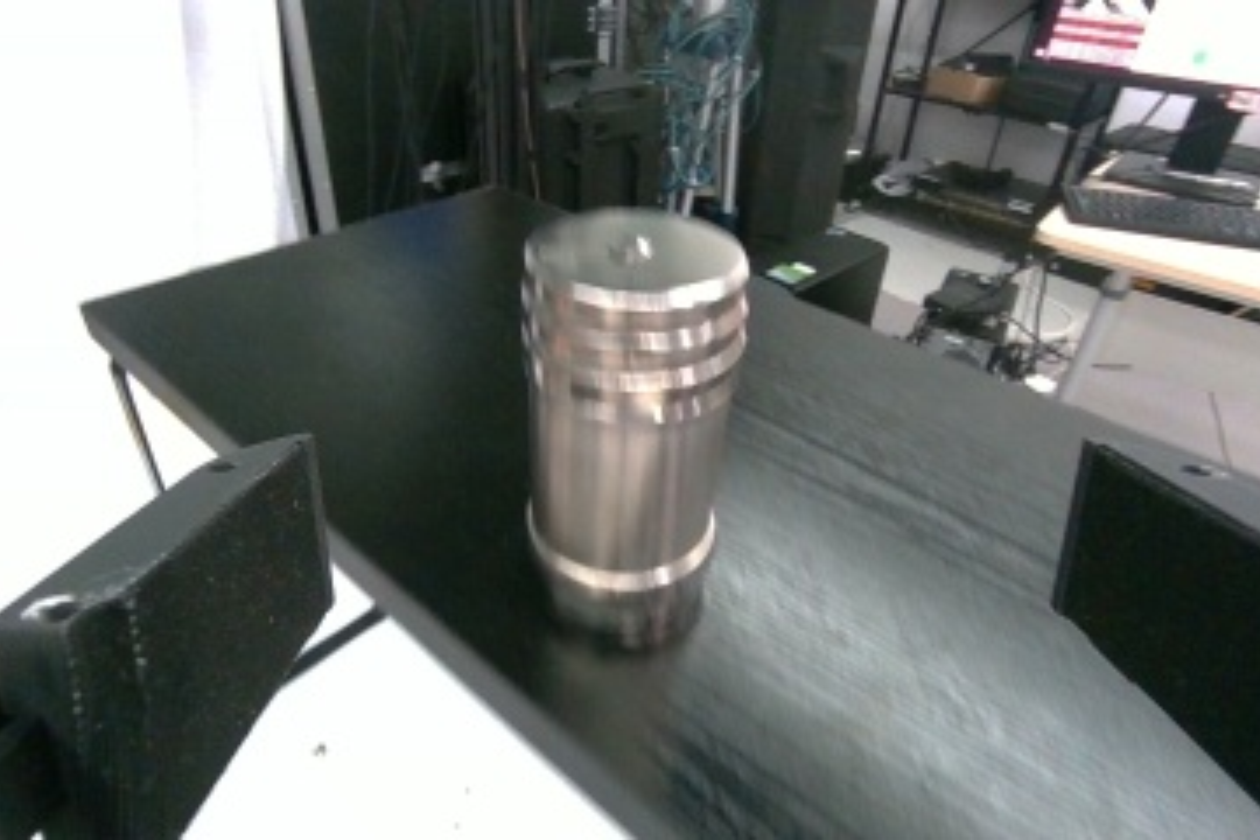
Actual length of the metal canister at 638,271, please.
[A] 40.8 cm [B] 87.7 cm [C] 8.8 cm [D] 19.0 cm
[C] 8.8 cm
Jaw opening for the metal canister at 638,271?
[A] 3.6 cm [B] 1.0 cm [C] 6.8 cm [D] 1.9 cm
[A] 3.6 cm
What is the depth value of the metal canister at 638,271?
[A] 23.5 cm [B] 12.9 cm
[B] 12.9 cm
